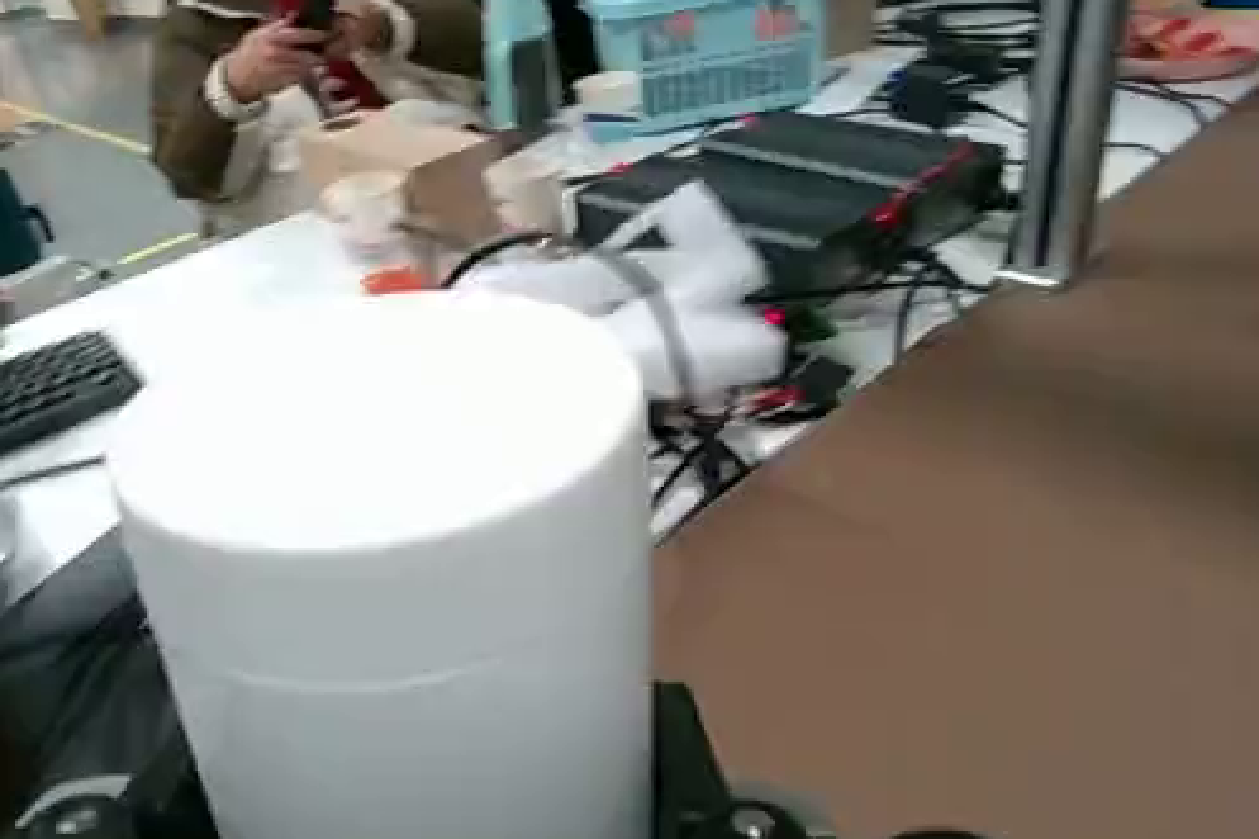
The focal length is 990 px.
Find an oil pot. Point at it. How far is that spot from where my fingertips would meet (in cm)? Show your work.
Where the fingertips would meet: at (454, 718), depth ≈ 15.6 cm
Oil pot: at (386, 614), depth ≈ 8.3 cm
Forward = object depth - fingertip depth = 8.3 - 15.6 = -7.3 cm
Right of the fingertips ≈ -0.2 cm
Down from the fingertips ≈ -3.2 cm
Distance = sqrt(forward^2 + right^2 + down^2) = sqrt((-7.3)^2 + (-0.2)^2 + (-3.2)^2) = 8.0 cm
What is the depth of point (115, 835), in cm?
10.3
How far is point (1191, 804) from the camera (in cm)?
35.8
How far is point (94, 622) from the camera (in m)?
0.505
